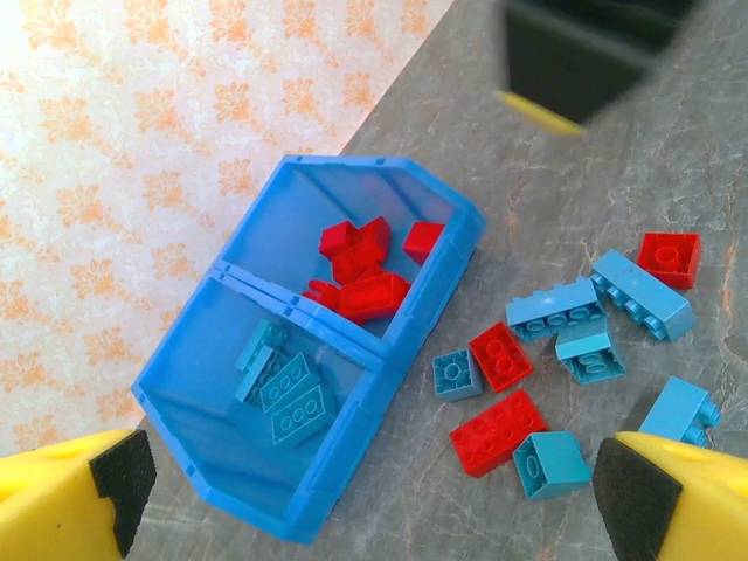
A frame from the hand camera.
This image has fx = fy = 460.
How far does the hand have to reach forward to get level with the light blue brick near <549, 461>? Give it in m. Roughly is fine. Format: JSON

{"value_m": 0.14}

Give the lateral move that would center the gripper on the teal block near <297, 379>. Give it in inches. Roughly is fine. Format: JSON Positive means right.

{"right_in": -3}

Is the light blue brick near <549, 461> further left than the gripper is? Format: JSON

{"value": false}

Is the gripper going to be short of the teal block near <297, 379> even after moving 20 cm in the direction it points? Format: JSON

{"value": true}

